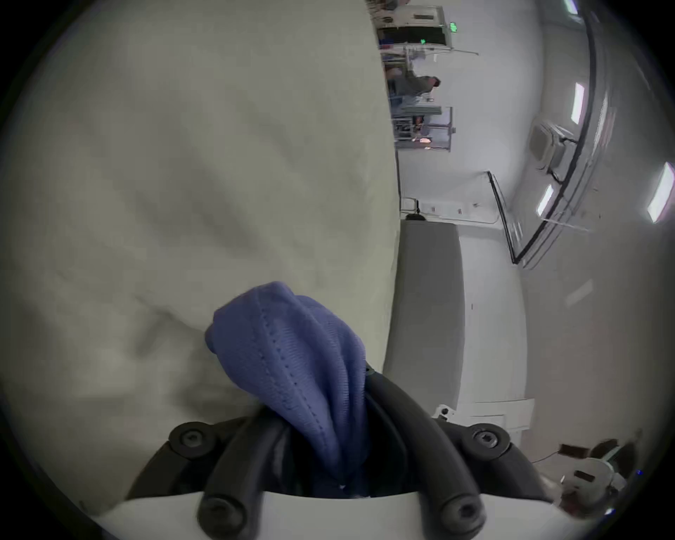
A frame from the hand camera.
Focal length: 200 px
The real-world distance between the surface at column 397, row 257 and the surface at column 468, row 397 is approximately 5.46 m.
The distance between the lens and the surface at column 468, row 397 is 4.05 m.
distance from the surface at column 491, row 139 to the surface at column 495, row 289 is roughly 5.15 m
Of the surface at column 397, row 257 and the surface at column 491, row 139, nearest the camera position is the surface at column 397, row 257.
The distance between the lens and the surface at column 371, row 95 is 0.50 m.
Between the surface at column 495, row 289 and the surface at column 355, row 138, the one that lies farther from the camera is the surface at column 495, row 289.
